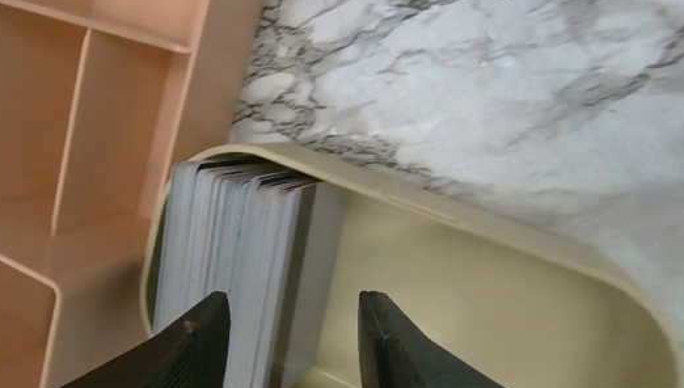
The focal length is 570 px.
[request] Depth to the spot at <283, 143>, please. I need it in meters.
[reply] Somewhere near 0.240 m.
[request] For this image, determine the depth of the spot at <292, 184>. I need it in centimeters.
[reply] I'd estimate 19.5 cm.
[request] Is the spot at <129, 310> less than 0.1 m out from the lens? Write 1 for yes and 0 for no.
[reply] 0
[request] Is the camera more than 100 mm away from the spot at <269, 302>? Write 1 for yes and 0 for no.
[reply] 1
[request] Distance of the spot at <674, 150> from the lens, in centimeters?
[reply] Somewhere near 19.8 cm.
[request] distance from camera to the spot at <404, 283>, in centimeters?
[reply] Looks like 23.0 cm.
